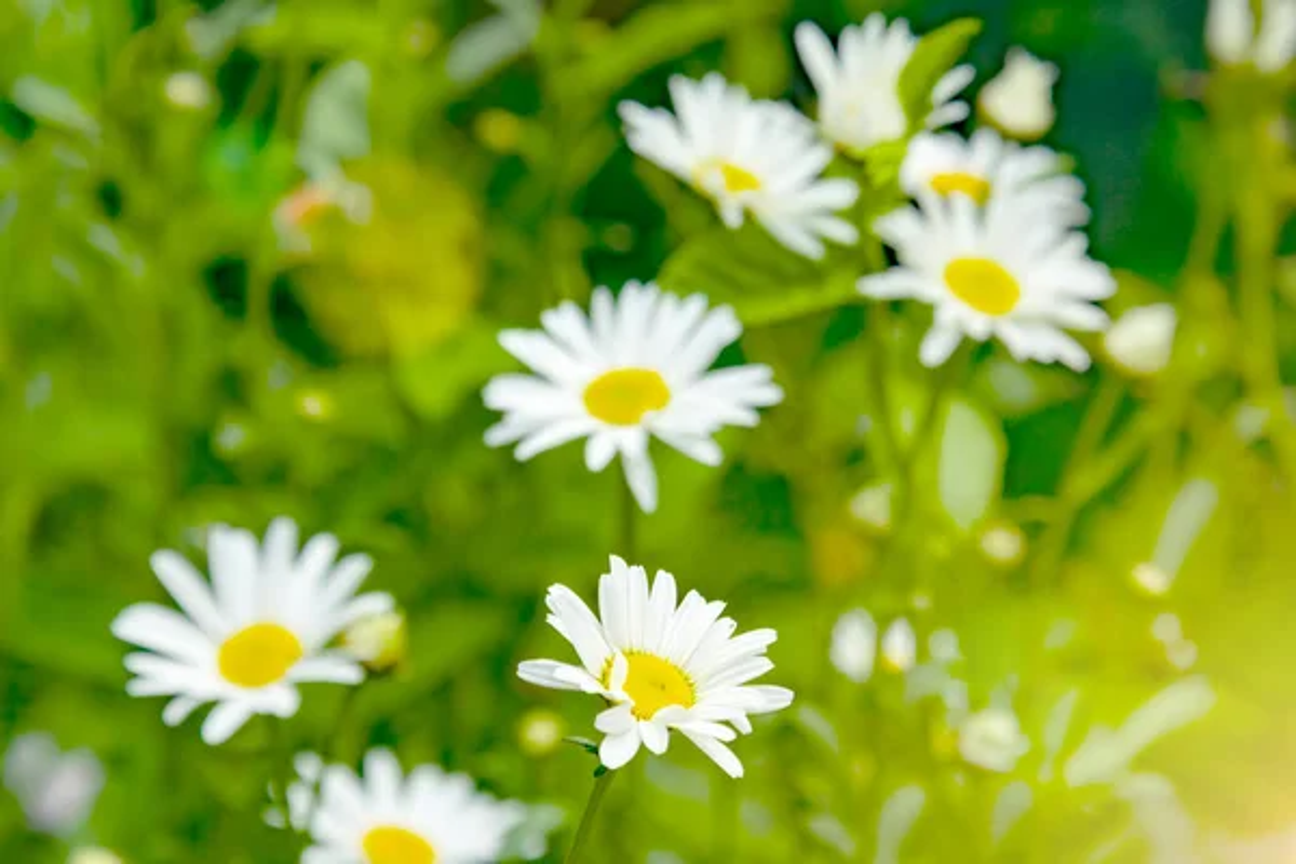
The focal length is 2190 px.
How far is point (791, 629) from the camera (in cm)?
44.3
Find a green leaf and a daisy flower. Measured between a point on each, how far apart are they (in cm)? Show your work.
Green leaf: at (759, 277), depth ≈ 38.2 cm
Daisy flower: at (627, 383), depth ≈ 36.4 cm
Difference in the image plane ≈ 3.0 cm
Depth difference = 38.2 - 36.4 = 1.8 cm
Distance = √(difference in the image plane² + depth difference²) = √(3.0² + 1.8²) = 3.5 cm
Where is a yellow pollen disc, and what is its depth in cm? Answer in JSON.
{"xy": [625, 396], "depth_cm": 36.1}
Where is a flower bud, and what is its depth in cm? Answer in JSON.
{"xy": [1020, 98], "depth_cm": 43.4}
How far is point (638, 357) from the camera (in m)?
0.369
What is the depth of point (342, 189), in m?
0.512
